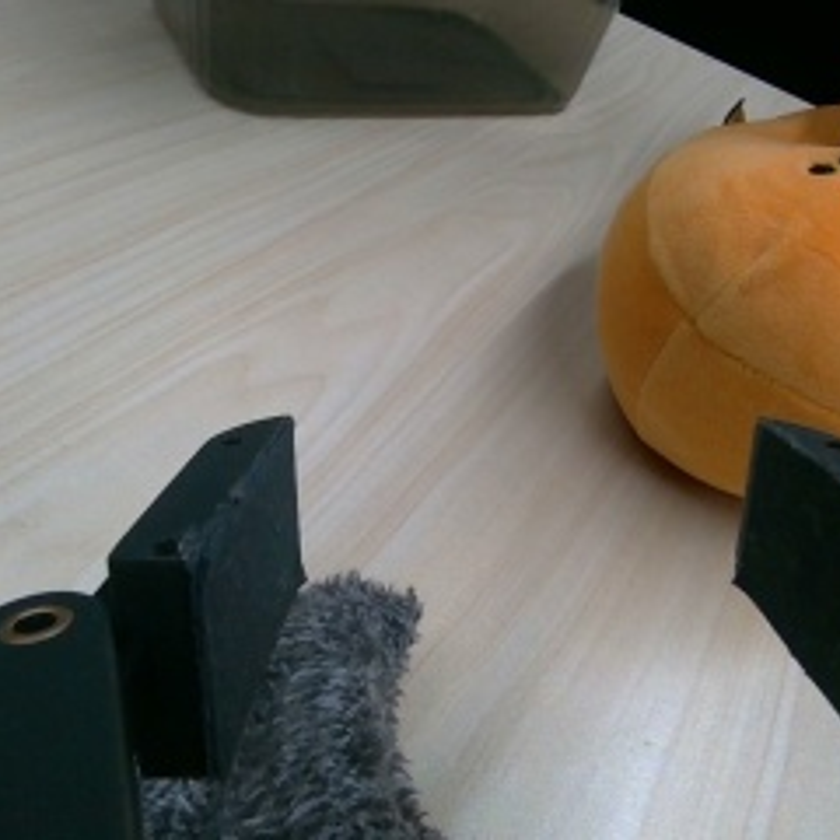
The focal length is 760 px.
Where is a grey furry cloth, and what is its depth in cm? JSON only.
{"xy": [316, 782], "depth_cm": 11.2}
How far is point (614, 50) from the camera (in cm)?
48.6
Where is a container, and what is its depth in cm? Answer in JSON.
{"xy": [288, 57], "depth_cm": 30.7}
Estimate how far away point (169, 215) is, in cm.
26.1
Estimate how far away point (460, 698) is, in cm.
17.0
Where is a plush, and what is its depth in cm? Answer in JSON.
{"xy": [838, 299], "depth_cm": 17.8}
